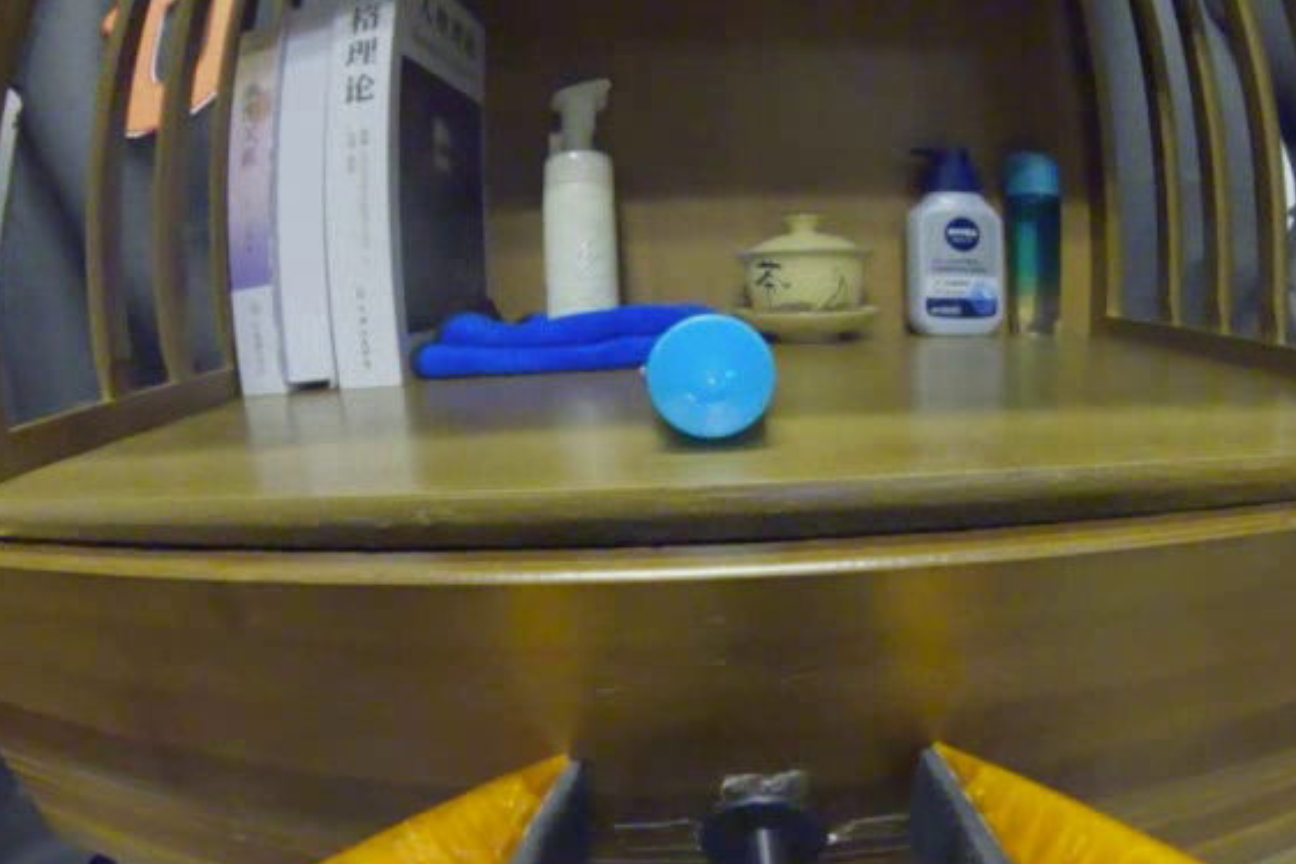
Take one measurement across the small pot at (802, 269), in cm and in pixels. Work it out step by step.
True size ≈ 6.9 cm
Opposite edges: (745, 264), (867, 260)
Size in pixels = √((867 − 745)² + (264 − 260)²) = 122 px
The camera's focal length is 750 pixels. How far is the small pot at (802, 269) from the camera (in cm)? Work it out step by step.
Depth = focal length × true size ÷ size in pixels = 750 × 6.9 ÷ 122 = 42.4 cm
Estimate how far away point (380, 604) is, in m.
0.126
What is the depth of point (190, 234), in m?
0.276
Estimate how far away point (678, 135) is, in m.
0.443
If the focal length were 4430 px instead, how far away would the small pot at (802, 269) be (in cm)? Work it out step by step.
Depth = focal length × true size ÷ size in pixels = 4430 × 6.9 ÷ 122 = 250.5 cm
